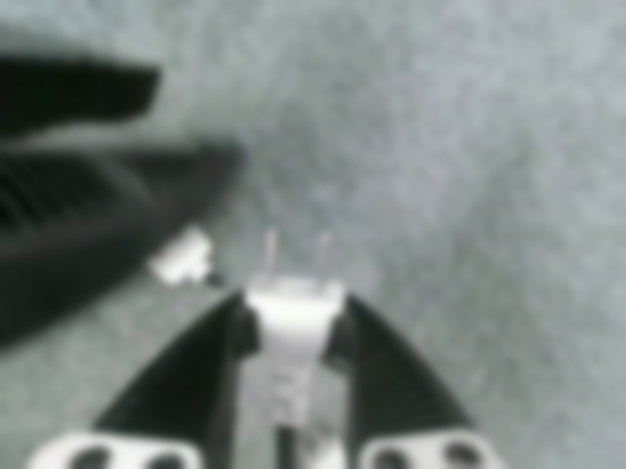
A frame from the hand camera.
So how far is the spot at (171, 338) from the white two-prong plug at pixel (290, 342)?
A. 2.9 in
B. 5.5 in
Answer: B. 5.5 in
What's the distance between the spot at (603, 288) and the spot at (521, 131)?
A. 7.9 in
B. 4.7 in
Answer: B. 4.7 in
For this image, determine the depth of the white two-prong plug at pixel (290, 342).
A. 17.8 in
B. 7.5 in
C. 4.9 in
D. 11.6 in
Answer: C. 4.9 in
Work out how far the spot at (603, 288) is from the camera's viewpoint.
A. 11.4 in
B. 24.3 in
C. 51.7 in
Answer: A. 11.4 in
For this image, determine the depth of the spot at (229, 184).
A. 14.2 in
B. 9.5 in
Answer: B. 9.5 in
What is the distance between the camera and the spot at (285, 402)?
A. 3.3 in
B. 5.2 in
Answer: B. 5.2 in
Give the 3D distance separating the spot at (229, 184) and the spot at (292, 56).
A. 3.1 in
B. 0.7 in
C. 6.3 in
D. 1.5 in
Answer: A. 3.1 in
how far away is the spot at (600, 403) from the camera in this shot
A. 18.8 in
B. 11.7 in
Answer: B. 11.7 in
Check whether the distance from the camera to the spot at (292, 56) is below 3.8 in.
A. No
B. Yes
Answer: A. No
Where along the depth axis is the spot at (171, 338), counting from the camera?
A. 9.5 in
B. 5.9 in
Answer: A. 9.5 in
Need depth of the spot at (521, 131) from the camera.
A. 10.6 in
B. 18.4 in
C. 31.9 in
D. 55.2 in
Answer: A. 10.6 in
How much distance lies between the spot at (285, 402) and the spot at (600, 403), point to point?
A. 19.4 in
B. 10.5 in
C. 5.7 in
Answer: B. 10.5 in
